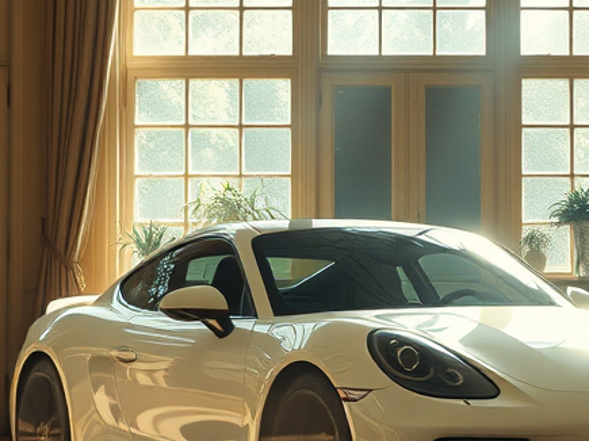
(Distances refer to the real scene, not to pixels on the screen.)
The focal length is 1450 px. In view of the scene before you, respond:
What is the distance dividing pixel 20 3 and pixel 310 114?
208 centimetres

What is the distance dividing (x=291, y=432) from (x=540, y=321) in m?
0.77

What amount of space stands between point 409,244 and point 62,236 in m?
5.53

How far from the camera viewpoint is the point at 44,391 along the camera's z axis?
5.32 m

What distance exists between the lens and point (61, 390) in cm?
519

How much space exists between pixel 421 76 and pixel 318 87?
72 cm

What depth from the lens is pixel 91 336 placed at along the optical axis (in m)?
5.05

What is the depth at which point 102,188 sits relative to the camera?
33.0 ft

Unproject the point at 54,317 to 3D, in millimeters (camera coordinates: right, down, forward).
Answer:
(-875, 358, 5400)

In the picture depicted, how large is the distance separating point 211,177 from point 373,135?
3.79ft

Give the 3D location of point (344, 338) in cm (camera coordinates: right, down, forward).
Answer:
(13, 32, 386)

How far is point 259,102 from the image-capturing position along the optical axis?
33.5ft

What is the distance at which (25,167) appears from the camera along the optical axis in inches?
394

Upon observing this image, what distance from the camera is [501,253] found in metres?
4.80

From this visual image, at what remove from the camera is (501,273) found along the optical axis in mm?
4618

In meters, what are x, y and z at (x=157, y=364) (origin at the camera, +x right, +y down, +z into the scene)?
(-0.43, 0.46, 4.63)

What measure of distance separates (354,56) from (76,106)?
1.92 m

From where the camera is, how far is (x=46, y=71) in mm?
10008
